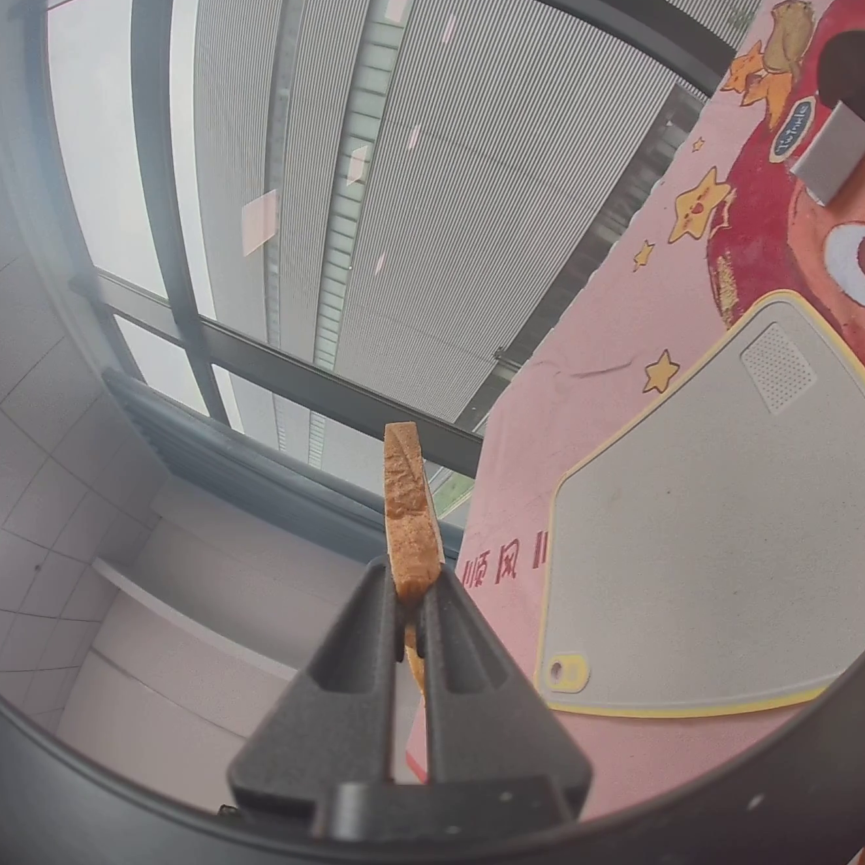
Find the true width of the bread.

Roughly 0.5in.

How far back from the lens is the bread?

Roughly 3.6in.

